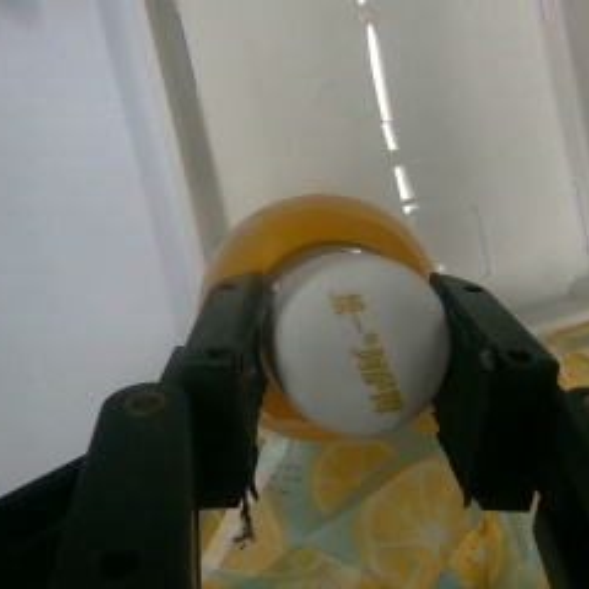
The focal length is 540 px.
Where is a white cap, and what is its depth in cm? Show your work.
Pixel: (359, 325)
Opposite edges: (359, 254), (359, 433)
Span in the image = 433 - 254 = 179 px
Actual span: about 3.1 cm
Depth = focal length * actual span / span in the image = 540 * 3.1 / 179 = 9.4 cm
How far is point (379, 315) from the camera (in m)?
0.091
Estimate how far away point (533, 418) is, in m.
0.077
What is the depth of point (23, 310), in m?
0.238
